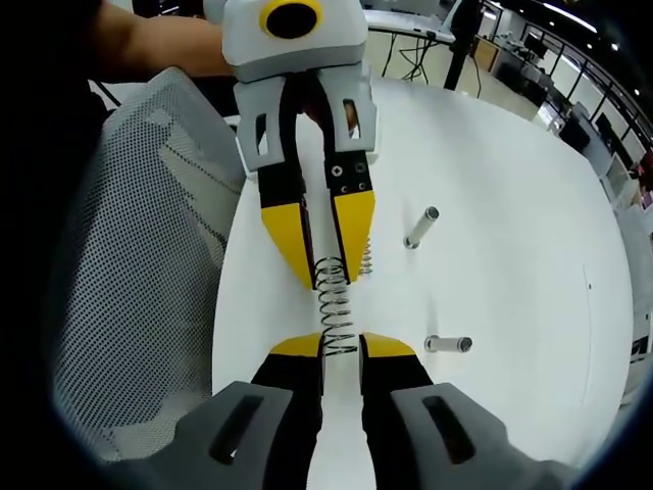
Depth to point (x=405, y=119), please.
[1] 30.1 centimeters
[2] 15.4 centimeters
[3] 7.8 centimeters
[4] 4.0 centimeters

[1] 30.1 centimeters

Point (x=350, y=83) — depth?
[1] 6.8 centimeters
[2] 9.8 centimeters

[2] 9.8 centimeters

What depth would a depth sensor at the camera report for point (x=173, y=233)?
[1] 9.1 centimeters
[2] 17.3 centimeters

[2] 17.3 centimeters

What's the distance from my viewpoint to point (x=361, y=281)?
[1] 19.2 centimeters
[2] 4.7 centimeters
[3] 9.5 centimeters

[1] 19.2 centimeters

